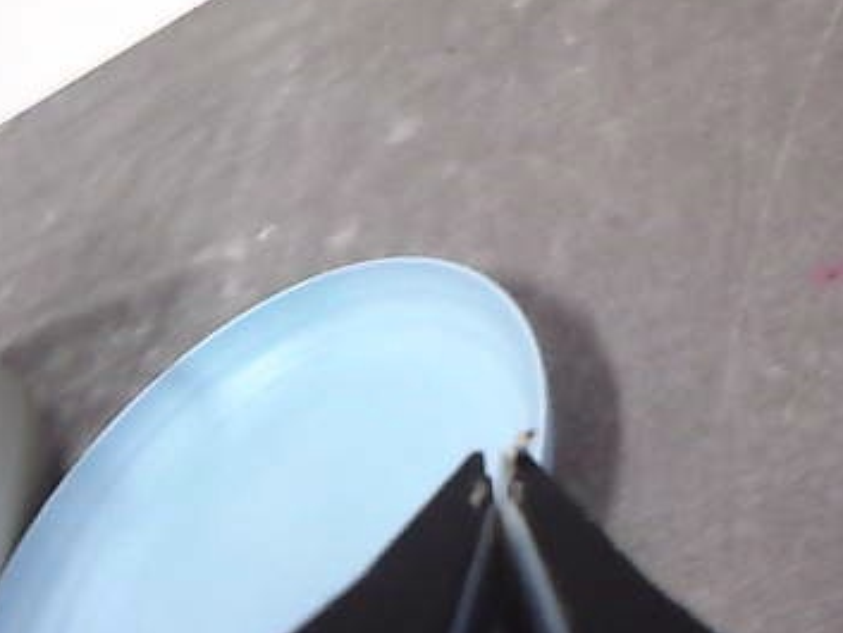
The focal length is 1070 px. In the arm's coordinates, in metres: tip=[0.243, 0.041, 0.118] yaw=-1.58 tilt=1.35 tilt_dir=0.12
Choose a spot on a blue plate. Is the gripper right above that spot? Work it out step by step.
Blue plate: at (268, 493)
Where the gripper would land: below the image
Gap right in the image ≈ -0.140 m
Gap up in the image ≈ 0.142 m
Image right, in the arm's axes = (cos(yaw), sin(yaw)) = (cos(-1.58), sin(-1.58)) = (-0.009, -1.000)
Image up, in the arm's axes = (-sin(yaw), cos(yaw)) = (1.000, -0.009)
Move = gap right × image right + gap up × image up = -0.140 × (-0.009, -1.000) + 0.142 × (1.000, -0.009) = (0.143, 0.139) m
Target = tip + move = (0.243, 0.041) + (0.143, 0.139) = (0.386, 0.180) m
Distance to move = √(0.143² + 0.139²) = 0.199 m
Lined up (within 0.02 m)? 0.199 ≥ 0.02, so no
